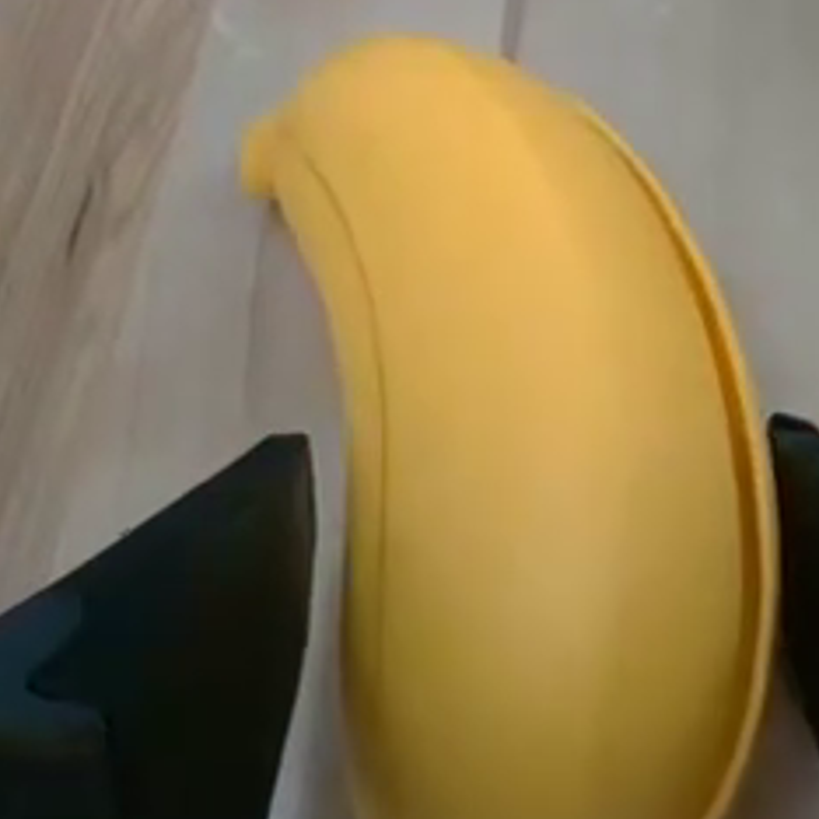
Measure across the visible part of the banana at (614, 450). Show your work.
True size ≈ 3.7 cm
Edges: (350, 499), (757, 425)
Apparent size = √((757 − 350)² + (499 − 425)²) = 414 px
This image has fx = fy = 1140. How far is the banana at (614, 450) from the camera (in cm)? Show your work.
Distance = focal length × true size ÷ apparent size = 1140 × 3.7 ÷ 414 = 10.2 cm
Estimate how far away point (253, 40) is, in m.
0.160
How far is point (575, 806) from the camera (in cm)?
8.8
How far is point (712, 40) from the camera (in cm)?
14.3
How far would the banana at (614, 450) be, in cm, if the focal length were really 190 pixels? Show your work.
Distance = focal length × true size ÷ apparent size = 190 × 3.7 ÷ 414 = 1.7 cm
